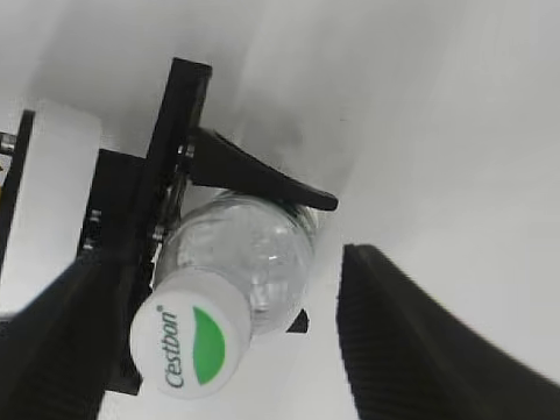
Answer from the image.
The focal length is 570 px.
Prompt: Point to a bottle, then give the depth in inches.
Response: [249, 249], 8.2 inches

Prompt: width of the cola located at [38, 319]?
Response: Not in view

